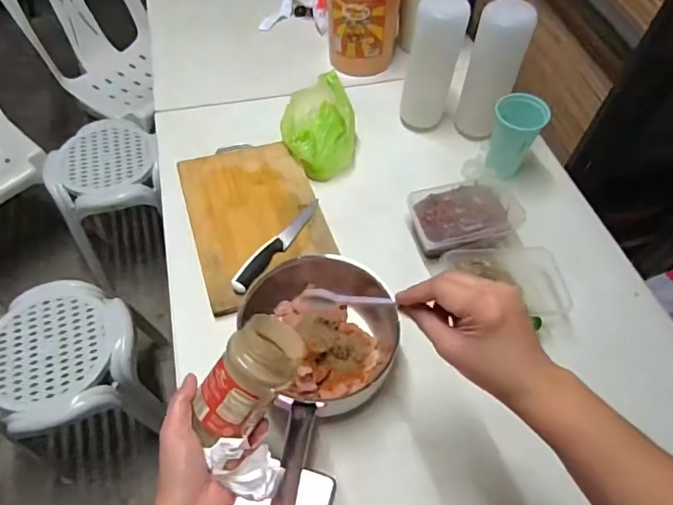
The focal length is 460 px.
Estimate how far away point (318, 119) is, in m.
0.819
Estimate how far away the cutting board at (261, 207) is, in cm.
79.2
